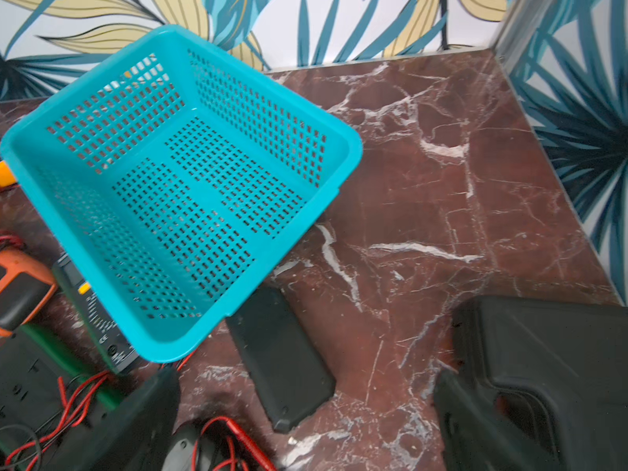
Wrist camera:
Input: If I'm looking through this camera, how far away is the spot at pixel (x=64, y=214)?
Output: 0.255 m
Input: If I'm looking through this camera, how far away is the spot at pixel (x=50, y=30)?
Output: 0.411 m
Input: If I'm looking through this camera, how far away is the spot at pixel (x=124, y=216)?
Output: 0.354 m
